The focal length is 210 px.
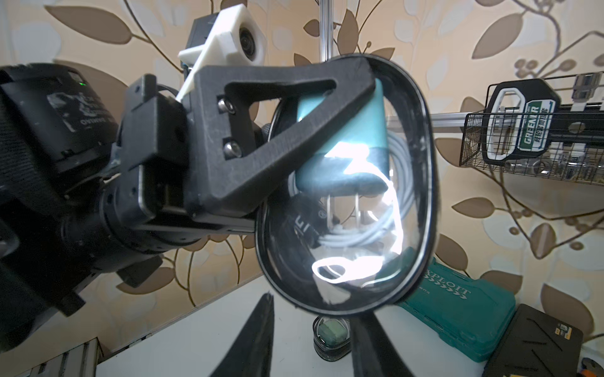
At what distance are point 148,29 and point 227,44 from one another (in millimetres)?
465

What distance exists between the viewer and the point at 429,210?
7.6cm

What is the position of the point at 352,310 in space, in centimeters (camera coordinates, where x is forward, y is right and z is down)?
(7.5, 1.6, 4.2)

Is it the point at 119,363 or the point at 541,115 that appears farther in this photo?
the point at 119,363

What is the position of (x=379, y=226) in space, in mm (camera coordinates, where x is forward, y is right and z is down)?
(84, 29, 15)

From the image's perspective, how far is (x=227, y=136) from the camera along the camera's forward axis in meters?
0.090

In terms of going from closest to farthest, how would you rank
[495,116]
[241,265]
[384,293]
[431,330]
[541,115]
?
[384,293]
[541,115]
[495,116]
[431,330]
[241,265]

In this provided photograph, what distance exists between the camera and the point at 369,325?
0.074 m

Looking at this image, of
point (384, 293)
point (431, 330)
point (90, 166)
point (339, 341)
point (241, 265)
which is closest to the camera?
point (384, 293)

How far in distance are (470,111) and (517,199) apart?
0.682ft

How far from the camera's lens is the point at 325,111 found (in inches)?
3.46

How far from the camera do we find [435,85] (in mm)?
539

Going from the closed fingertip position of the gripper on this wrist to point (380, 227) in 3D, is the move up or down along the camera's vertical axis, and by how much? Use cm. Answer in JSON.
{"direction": "up", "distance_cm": 3.5}

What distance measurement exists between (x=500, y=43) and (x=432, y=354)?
60.3 centimetres

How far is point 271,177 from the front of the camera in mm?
87

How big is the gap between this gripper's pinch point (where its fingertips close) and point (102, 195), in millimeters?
138

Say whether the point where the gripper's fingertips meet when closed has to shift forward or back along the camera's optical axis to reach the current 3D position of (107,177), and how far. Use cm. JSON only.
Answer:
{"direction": "forward", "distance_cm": 4.6}

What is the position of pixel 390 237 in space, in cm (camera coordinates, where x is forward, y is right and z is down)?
(8.2, 3.2, 1.9)

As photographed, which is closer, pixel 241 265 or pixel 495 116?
pixel 495 116

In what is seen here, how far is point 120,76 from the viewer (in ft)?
1.401

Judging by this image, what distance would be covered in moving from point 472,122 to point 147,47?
0.661m

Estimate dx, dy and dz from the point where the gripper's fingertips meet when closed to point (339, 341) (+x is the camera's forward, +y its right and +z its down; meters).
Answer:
(0.306, 0.062, 0.229)

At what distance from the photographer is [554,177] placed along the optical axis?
1.034 ft

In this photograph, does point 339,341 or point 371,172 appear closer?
point 371,172

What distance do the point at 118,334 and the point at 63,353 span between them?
0.085 meters

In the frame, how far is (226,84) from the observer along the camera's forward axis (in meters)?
0.099

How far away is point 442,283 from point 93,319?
31.36 inches
